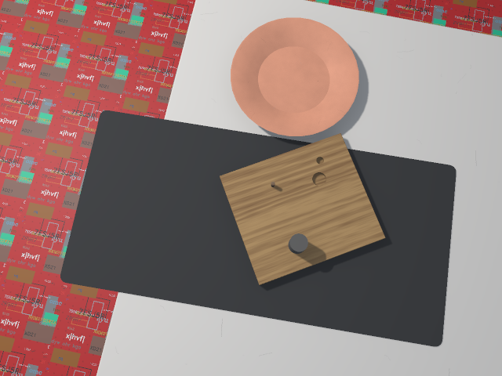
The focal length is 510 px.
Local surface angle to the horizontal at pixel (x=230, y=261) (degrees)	0°
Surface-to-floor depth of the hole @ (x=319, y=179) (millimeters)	5 millimetres
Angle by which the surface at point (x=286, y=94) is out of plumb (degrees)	90°
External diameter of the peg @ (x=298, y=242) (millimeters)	24 millimetres
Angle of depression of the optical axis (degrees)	77°
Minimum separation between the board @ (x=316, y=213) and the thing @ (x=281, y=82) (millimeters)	12 millimetres
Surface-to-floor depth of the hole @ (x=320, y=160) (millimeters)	6 millimetres
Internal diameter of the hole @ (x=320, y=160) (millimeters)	11 millimetres
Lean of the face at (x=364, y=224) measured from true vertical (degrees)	90°
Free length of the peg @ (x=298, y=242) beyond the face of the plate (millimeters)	29 millimetres
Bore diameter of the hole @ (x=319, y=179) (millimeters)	20 millimetres
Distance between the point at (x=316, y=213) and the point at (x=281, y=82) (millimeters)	205 millimetres
